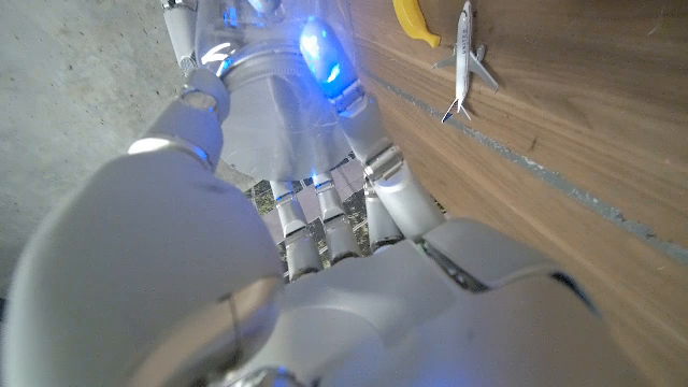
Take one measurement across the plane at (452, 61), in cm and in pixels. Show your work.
Real size ~ 7.0 cm
Endpoints: (433, 65), (483, 57)
Size in pixels = sqrt((483 - 433)**2 + (65 - 57)**2) = 51 px
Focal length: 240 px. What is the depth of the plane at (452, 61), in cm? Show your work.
Distance = focal length * real size / size in pixels = 240 * 7.0 / 51 = 32.9 cm
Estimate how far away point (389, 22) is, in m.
0.432
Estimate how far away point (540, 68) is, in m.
0.248
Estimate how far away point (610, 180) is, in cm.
23.7
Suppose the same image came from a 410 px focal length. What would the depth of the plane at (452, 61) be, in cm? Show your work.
Distance = focal length * real size / size in pixels = 410 * 7.0 / 51 = 56.3 cm
